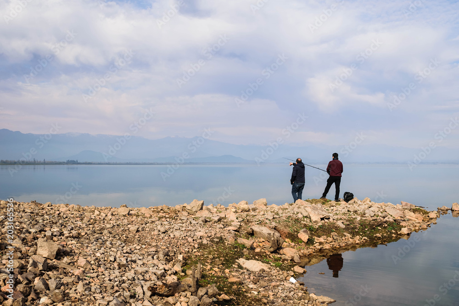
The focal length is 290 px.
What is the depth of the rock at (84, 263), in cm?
746.5
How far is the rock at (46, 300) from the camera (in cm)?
592.6
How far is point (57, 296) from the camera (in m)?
6.008
